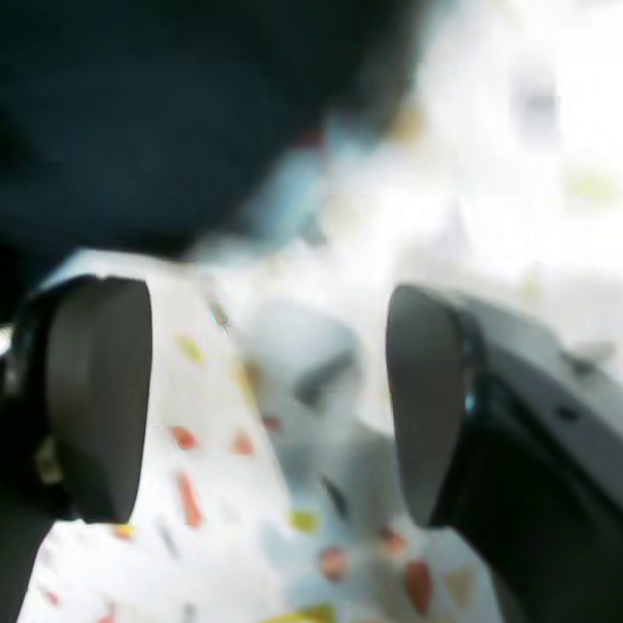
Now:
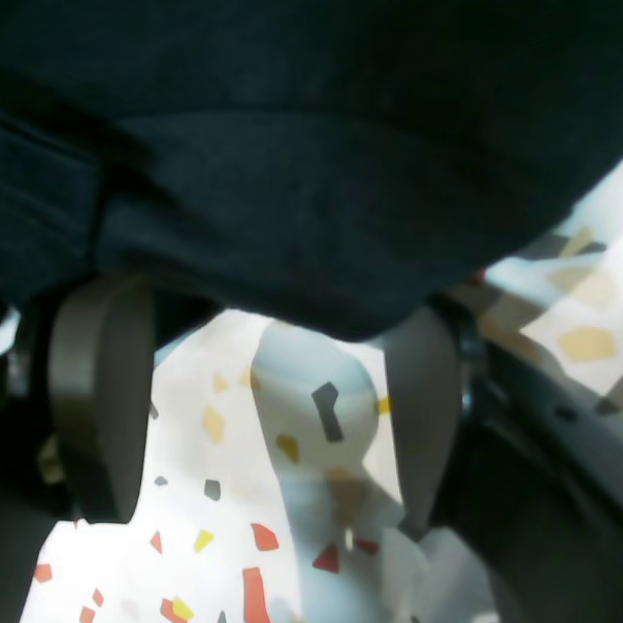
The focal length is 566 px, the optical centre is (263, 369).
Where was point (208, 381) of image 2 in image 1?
hidden
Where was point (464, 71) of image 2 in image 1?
out of view
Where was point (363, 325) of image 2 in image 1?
[216, 206]
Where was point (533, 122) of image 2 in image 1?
out of view
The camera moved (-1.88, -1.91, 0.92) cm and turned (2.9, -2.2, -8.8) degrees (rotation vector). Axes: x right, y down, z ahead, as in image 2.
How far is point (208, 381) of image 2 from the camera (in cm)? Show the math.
In image 1: hidden, so can't triangulate
Depth by eye ≈ 16.2 cm
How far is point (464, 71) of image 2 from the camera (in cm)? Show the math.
In image 1: out of view, so can't triangulate
Depth by eye ≈ 9.7 cm
